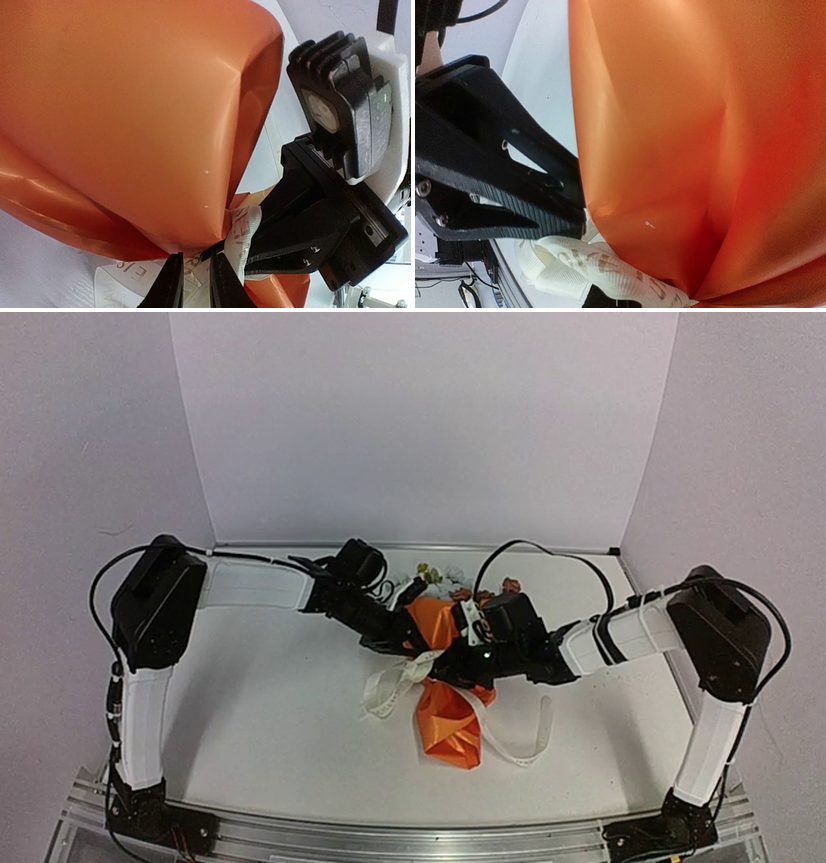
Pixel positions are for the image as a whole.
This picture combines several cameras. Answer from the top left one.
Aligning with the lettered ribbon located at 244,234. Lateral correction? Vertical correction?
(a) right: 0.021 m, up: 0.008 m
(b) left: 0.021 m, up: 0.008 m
a
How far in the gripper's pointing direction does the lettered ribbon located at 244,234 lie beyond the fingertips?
0.009 m
